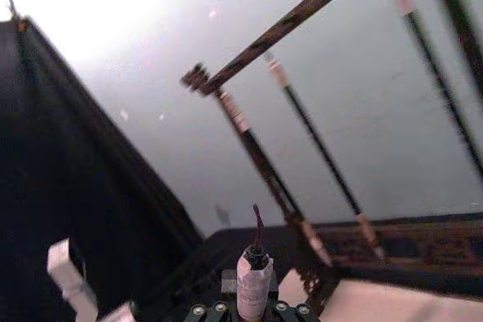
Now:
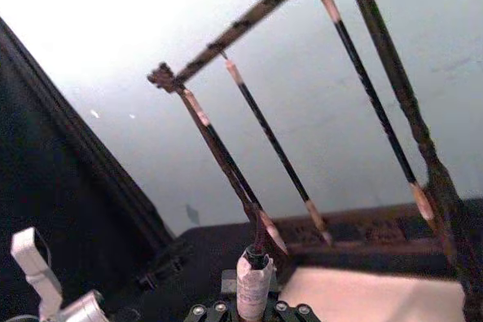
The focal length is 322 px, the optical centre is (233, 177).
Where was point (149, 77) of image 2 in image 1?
[183, 79]
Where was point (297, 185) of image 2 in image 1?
[348, 196]
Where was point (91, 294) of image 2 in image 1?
[127, 306]
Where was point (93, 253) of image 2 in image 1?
[124, 254]
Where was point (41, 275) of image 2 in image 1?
[77, 289]
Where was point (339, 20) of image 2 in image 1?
[413, 12]
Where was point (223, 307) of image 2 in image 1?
on the gripper
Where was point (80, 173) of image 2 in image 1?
[110, 174]
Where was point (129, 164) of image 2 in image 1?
[159, 164]
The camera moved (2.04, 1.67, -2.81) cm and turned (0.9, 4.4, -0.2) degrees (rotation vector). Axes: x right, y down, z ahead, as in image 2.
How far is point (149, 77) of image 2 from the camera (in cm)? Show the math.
Match in image 1: (183, 79)
Lens distortion: small
Without the rotation = (183, 79) rotated by (-0.9, -4.4, 0.2) degrees = (158, 83)
Parallax in x = 158 - 149 = 9 px, too small to triangulate
Depth ≈ 44.6 cm
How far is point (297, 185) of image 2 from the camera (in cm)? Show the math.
Match in image 1: (348, 196)
Lens distortion: small
Without the rotation = (348, 196) rotated by (-0.9, -4.4, 0.2) degrees = (321, 201)
Parallax in x = 321 - 297 = 24 px
Pixels from centre = 321 - 233 = 88 px
Depth = (focal length · move right - pixels from centre · move ahead) / parallax = (322 · 2.04 - 88 · (-2.81)) / 24 = (656.88 - (-247.28)) / 24 = 904.16 / 24 = 37.7 cm
